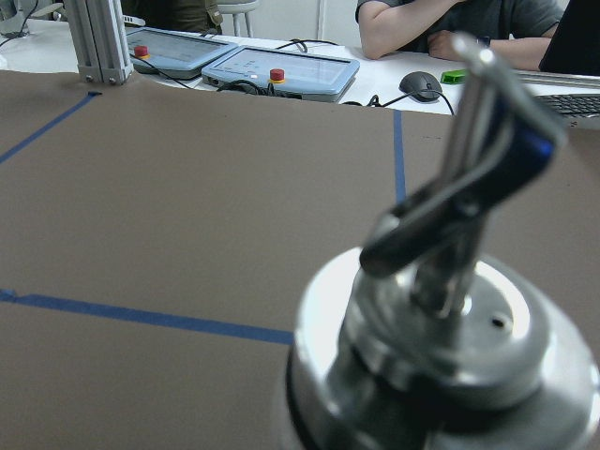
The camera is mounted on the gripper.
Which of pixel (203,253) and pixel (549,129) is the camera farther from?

Pixel (203,253)

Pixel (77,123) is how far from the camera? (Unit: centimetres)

~50.7 cm

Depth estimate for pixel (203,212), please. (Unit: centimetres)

~38.0 cm

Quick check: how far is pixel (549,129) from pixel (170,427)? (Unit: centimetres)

~21.8 cm

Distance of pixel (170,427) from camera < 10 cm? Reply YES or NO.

NO

